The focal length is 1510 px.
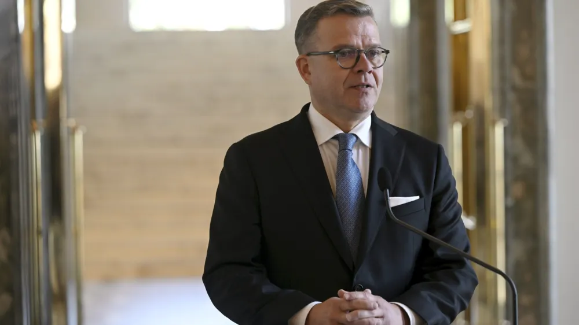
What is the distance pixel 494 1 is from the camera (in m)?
7.30

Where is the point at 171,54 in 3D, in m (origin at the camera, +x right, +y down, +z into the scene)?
(-1.40, -1.29, 18.00)

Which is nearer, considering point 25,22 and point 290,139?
point 290,139

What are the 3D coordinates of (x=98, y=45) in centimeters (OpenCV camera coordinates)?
(-226, -138, 1787)

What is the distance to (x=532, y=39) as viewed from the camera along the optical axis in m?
7.15

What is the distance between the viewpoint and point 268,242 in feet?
12.0

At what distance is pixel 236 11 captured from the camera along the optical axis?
1872cm

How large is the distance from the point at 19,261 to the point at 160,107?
10.4 metres

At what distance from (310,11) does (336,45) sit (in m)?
0.18

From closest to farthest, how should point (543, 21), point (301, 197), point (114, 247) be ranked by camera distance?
point (301, 197) < point (543, 21) < point (114, 247)

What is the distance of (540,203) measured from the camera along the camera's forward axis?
7191mm

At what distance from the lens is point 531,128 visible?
718 centimetres

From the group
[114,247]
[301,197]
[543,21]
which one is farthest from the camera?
[114,247]

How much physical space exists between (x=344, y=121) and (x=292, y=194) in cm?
24

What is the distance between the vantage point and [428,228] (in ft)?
12.2

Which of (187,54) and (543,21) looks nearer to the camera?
(543,21)

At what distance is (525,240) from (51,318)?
2467 mm

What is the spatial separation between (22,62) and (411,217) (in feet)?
13.3

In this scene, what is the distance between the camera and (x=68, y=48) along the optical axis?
793cm

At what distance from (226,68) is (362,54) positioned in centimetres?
1448

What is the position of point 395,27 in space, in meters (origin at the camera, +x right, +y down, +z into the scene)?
(0.62, -0.79, 8.85)

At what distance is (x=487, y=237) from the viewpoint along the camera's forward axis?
7648 millimetres

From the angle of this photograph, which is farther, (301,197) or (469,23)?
(469,23)
